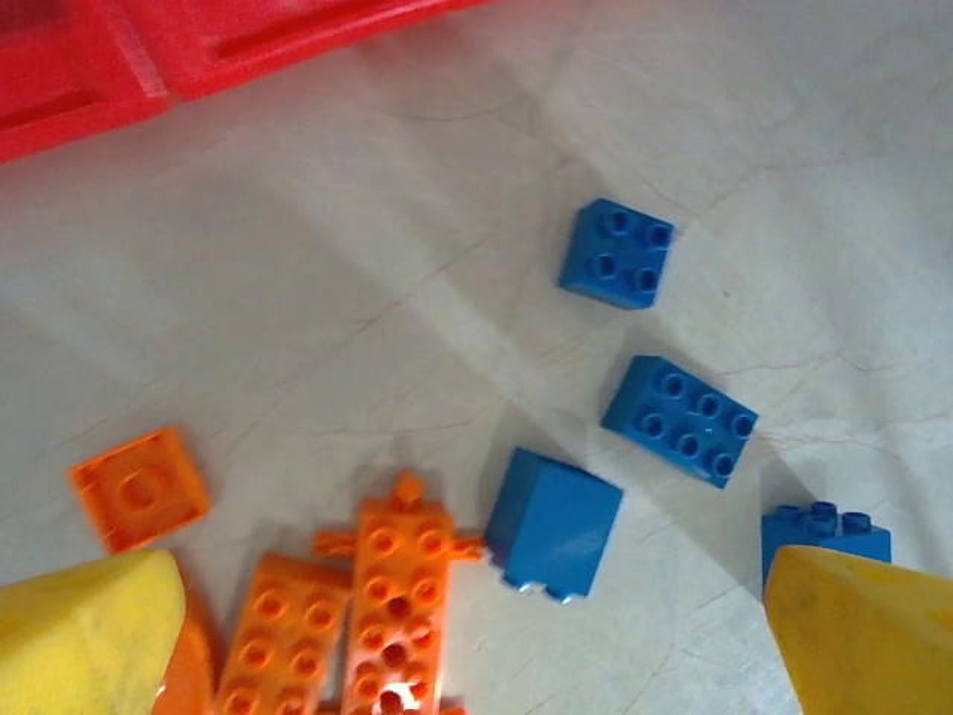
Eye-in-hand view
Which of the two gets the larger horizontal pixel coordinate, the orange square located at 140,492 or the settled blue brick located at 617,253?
The settled blue brick.

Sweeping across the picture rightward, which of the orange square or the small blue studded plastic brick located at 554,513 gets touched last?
The small blue studded plastic brick.

